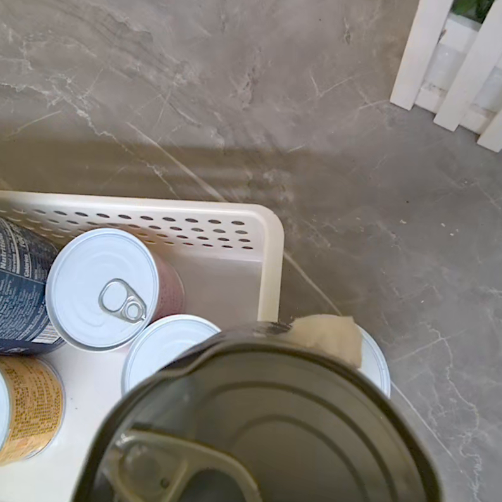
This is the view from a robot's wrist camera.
| object width the small pink-labelled tin | 0.08m |
| estimated depth of the small pink-labelled tin | 0.27m |
